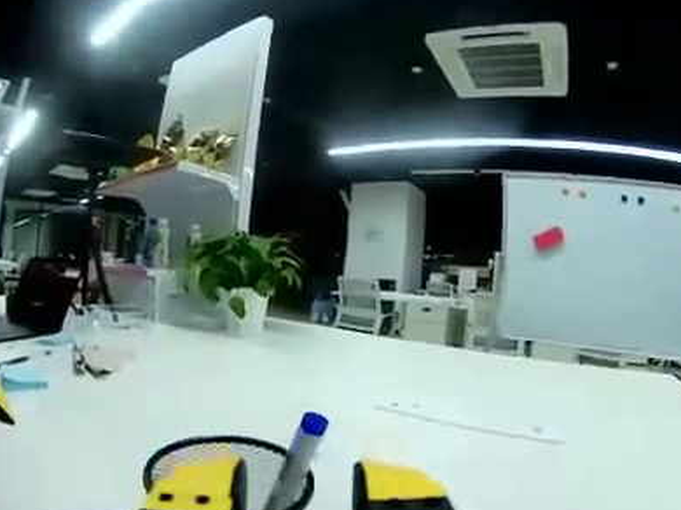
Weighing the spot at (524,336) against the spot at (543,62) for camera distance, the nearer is the spot at (524,336).
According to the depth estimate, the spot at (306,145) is four hundred seventy-two centimetres from the camera.
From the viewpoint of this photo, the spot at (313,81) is three hundred fourteen centimetres away.
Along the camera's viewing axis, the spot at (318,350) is ninety-four centimetres out.
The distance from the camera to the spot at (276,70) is two hundred ninety-eight centimetres.
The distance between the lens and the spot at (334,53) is two hundred sixty-seven centimetres.
